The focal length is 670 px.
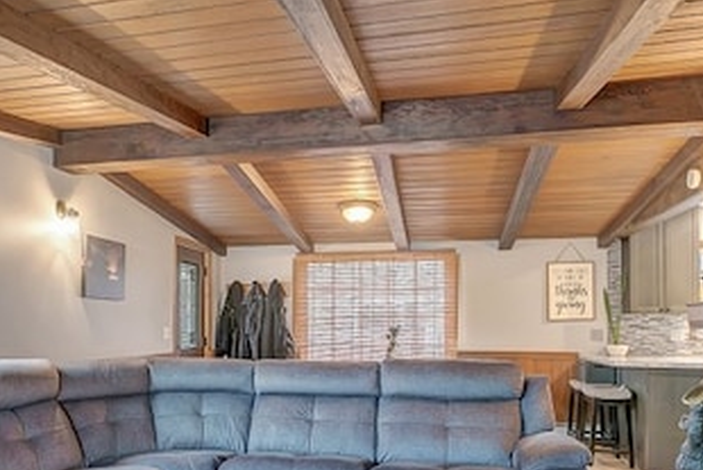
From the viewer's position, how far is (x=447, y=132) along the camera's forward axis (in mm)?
4032

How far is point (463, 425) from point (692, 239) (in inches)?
114

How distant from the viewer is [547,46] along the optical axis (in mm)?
3307

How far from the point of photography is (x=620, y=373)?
6.17 m

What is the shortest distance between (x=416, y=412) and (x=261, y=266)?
4.25 meters

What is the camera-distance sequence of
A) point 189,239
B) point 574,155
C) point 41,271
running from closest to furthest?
point 41,271, point 574,155, point 189,239

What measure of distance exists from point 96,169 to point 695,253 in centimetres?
458

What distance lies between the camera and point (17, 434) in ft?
9.92

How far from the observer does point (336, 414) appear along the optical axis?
3998 millimetres

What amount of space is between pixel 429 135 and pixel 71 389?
254 cm

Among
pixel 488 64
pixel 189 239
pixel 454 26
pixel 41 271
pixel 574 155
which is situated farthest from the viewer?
pixel 189 239

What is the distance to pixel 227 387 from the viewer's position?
13.8 feet

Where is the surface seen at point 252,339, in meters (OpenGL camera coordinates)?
(-1.13, -1.19, -7.39)

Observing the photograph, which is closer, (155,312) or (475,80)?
(475,80)

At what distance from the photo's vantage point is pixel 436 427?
388 cm

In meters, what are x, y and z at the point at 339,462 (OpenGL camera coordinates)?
(-0.08, -1.26, -3.61)

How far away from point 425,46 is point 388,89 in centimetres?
66

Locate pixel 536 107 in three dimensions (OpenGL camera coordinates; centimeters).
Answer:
(97, 67, -397)

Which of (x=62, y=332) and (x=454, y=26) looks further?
(x=62, y=332)

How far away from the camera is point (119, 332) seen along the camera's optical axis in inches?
209

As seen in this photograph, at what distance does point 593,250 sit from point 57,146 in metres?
5.57

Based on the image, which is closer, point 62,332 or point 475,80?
point 475,80

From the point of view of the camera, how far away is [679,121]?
151 inches
